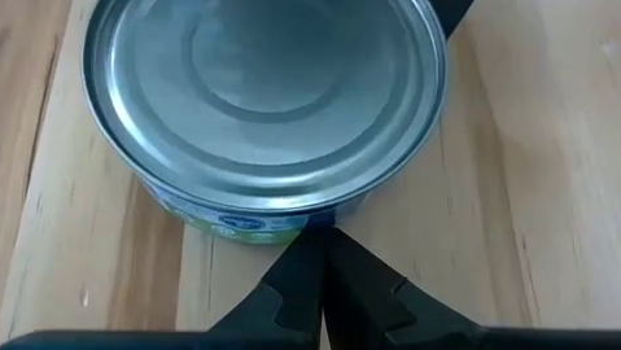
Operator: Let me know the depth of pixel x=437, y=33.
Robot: Roughly 10.3 centimeters.
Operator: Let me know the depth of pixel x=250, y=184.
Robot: Roughly 8.6 centimeters.
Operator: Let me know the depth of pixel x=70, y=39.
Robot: Roughly 13.6 centimeters.
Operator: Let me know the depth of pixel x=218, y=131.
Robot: Roughly 8.9 centimeters.
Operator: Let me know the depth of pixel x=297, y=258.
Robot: Roughly 8.4 centimeters.
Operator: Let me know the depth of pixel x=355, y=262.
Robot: Roughly 8.4 centimeters.
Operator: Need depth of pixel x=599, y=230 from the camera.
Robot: Roughly 14.0 centimeters.
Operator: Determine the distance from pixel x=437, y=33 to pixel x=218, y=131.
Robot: Roughly 5.8 centimeters.
